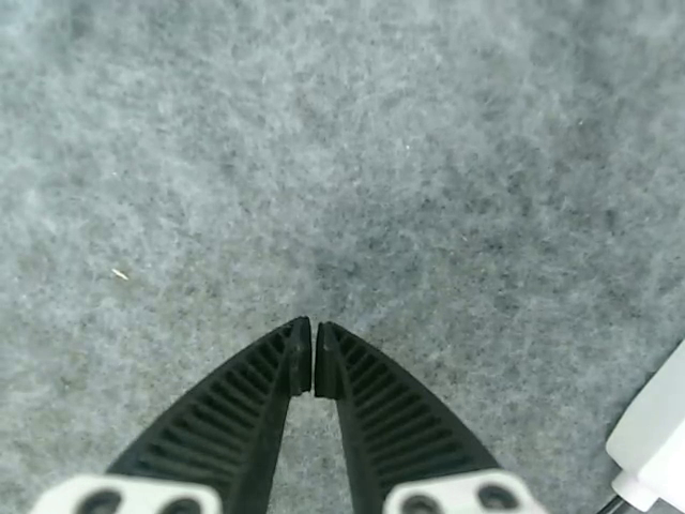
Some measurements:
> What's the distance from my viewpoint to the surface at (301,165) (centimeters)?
12.8 cm
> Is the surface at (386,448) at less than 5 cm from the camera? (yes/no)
No
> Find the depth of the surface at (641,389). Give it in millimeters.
149 mm
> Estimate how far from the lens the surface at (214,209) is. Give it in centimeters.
12.9 cm
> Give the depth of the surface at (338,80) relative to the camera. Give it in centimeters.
12.4 cm
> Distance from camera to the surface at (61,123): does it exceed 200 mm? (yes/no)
No
